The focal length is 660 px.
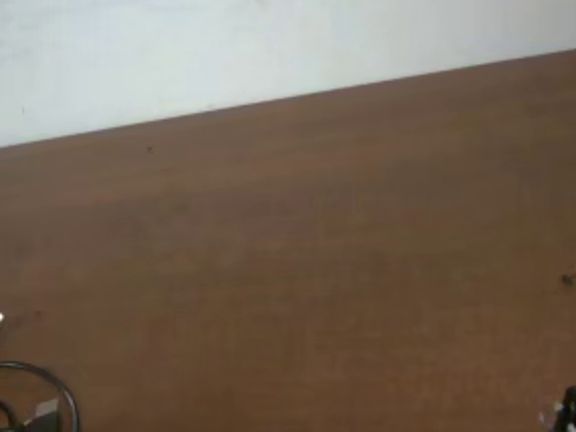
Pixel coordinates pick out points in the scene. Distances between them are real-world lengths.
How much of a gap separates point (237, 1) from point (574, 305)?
0.39 meters

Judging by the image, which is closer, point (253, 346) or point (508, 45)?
point (253, 346)

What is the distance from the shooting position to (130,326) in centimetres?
39.2

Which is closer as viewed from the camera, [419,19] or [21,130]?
[419,19]

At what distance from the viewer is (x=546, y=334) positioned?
0.33 m

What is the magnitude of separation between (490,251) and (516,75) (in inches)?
9.61

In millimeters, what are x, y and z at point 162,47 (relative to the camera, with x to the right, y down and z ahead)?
(-120, -161, 609)

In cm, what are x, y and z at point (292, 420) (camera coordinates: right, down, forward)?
(0.1, 9.5, 31.2)

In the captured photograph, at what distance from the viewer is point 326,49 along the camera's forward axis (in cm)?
60.3

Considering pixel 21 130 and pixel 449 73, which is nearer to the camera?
pixel 449 73

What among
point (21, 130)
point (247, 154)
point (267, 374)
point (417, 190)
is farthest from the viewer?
point (21, 130)

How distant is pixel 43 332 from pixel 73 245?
9.3 cm

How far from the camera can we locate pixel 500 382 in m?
0.31

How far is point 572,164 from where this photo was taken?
1.445 feet

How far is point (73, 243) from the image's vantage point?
0.48 m

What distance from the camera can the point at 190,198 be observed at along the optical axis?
503mm

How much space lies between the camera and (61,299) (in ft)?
1.40

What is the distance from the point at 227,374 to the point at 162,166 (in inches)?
10.26

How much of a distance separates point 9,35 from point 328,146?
33.6 centimetres

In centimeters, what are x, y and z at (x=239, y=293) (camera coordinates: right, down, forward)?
(-3.0, 4.6, 39.8)

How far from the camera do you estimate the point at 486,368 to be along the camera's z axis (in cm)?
31.7

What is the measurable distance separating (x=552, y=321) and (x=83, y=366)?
0.820 ft

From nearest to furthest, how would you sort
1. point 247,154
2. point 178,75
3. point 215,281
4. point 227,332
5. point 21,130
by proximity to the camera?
point 227,332, point 215,281, point 247,154, point 178,75, point 21,130
